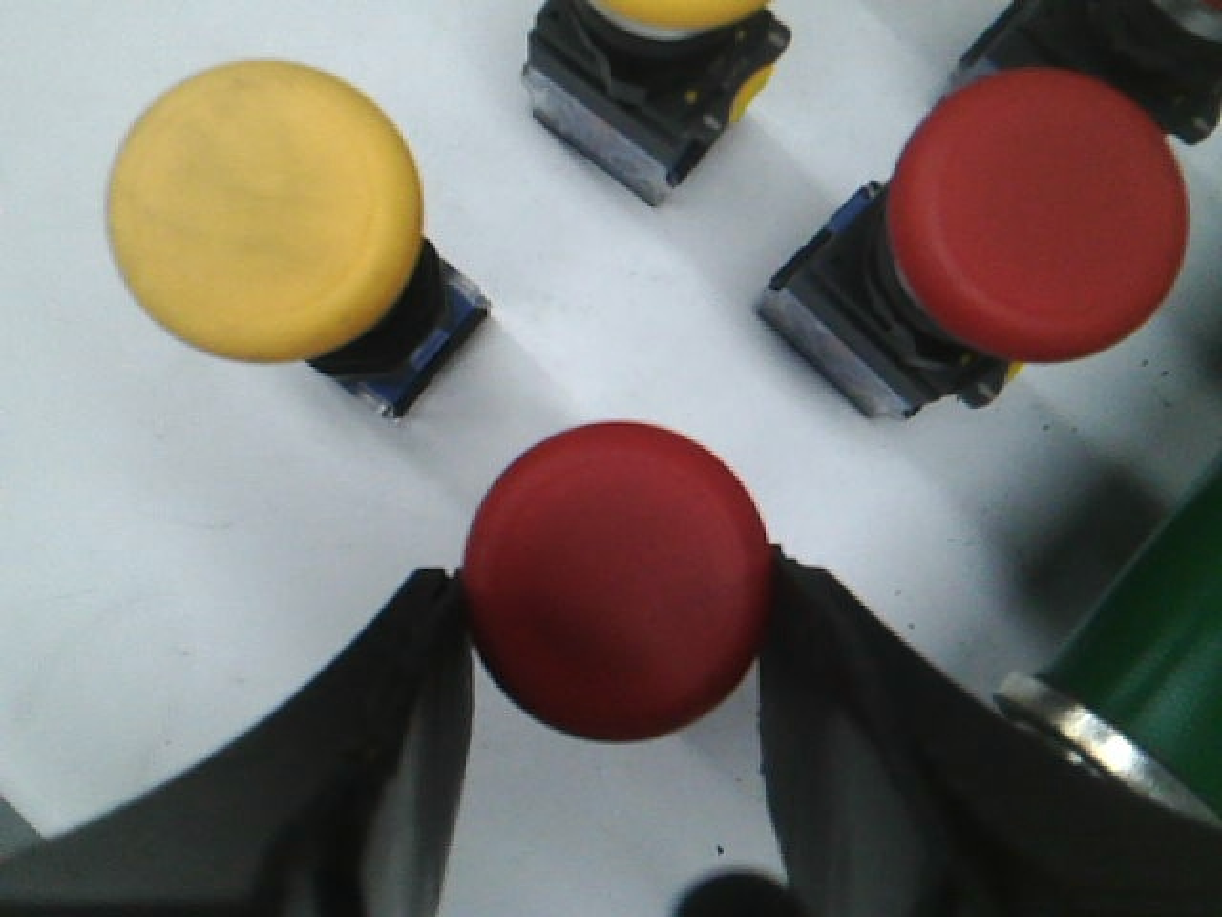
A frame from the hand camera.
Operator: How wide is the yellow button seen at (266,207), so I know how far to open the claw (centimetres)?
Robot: roughly 3.8 centimetres
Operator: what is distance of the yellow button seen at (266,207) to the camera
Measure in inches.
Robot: Estimated at 4.5 inches.
